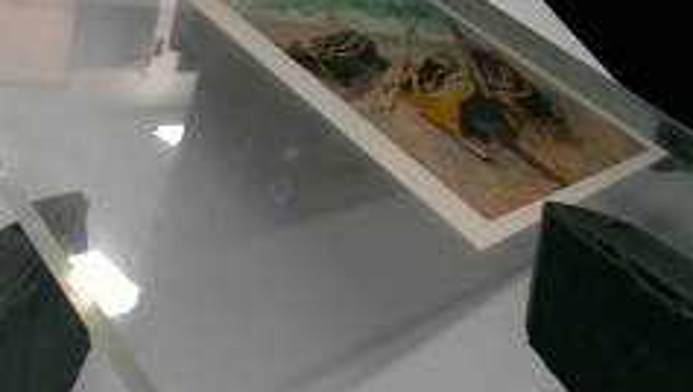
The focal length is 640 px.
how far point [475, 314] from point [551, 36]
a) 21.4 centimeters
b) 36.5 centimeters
b

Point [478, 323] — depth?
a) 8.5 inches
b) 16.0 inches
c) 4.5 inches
a

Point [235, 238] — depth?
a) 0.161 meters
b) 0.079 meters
a

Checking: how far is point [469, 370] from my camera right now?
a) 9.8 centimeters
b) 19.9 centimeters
b

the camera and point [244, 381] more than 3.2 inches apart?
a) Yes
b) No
a

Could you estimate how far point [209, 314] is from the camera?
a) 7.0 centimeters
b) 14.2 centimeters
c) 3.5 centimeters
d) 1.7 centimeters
b

